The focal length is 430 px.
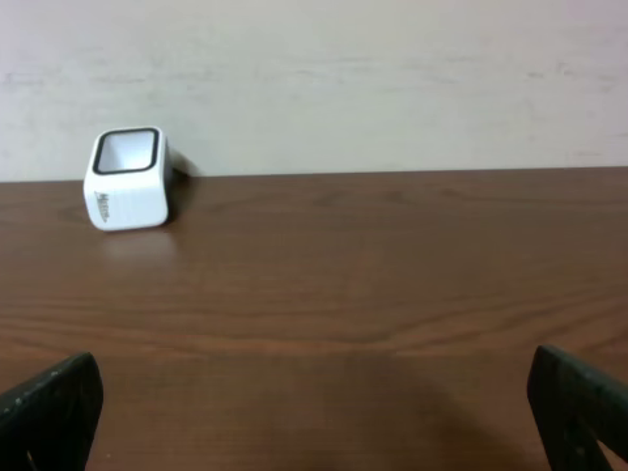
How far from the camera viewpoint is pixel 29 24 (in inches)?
20.38

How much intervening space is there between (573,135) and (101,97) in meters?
0.642

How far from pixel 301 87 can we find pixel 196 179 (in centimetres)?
19.9

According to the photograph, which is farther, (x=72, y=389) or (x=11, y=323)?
(x=11, y=323)

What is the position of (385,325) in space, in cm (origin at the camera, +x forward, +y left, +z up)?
(34.6, -5.8, -7.3)

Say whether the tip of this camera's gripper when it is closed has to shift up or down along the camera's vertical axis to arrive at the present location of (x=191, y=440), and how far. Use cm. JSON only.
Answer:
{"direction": "down", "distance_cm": 9.4}

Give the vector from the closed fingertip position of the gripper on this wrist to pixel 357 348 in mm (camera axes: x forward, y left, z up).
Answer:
(231, -35, -52)

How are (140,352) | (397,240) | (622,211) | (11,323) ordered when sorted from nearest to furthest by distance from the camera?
(140,352) → (11,323) → (397,240) → (622,211)

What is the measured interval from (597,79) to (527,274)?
0.324 metres

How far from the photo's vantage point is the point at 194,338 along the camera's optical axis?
34.1cm

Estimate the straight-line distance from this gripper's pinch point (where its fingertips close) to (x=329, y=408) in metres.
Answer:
0.203

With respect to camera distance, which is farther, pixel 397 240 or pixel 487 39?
pixel 487 39

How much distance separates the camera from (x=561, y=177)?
577mm

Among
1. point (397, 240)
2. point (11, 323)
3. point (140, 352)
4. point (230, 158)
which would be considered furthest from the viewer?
point (230, 158)

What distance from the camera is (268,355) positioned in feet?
1.056

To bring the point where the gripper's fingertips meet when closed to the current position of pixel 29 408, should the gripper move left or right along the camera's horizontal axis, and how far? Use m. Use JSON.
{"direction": "left", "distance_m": 0.047}

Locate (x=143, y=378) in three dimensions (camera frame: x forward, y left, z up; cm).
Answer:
(30.6, 12.4, -10.4)

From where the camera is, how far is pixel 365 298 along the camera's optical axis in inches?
14.78

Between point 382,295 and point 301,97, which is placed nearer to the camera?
point 382,295

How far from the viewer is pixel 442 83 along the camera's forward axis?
1.791ft

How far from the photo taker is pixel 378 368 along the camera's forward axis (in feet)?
1.014

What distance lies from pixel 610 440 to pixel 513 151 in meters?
0.587

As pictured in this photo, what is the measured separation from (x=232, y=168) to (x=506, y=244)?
374mm

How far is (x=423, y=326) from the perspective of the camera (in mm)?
343

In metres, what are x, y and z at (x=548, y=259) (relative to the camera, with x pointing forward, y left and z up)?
(0.415, -0.229, -0.024)

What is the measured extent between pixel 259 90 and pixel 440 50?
0.764ft

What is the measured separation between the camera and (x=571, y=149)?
59.0 cm
